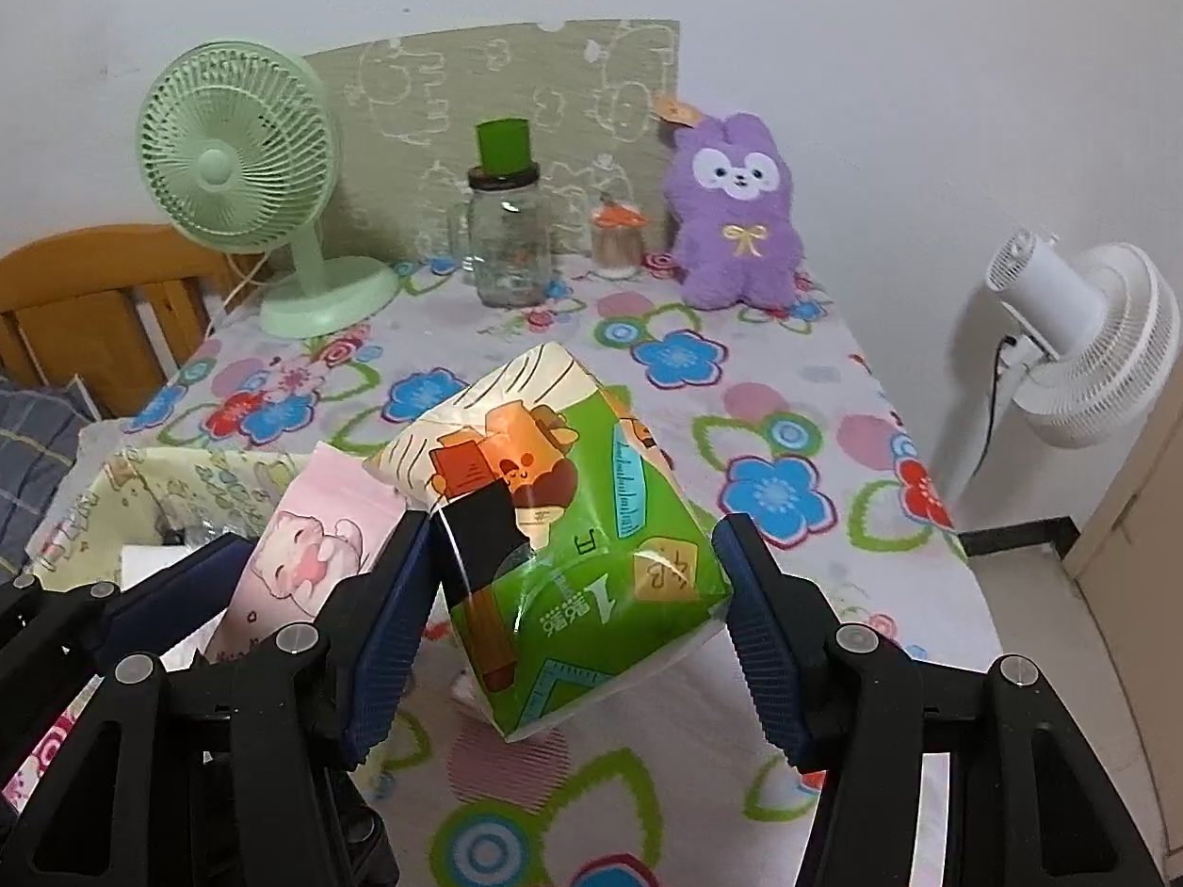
Q: Does the mint-green fan at 238,147 fall inside the right half of the frame?
(A) no
(B) yes
A: A
Q: If a waterline drawn on the image rose steadily from its bottom edge, which of the mint-green fan at 238,147 or the white floor fan at 1064,363 would it reach last?
(A) the mint-green fan
(B) the white floor fan
A: A
Q: Camera's view: is rightward or leftward the way to push the mint-green fan at 238,147 so it ends up touching the white floor fan at 1064,363?
(A) leftward
(B) rightward
A: B
Q: If a horizontal line sweeps down the photo from its top edge, which would it touch first, the green packet at 609,585 or the white floor fan at 1064,363?
(A) the green packet
(B) the white floor fan
A: B
Q: To line the green packet at 609,585 up horizontally with the white floor fan at 1064,363 in the image, which way should it slide, right or left?
(A) left
(B) right
A: B
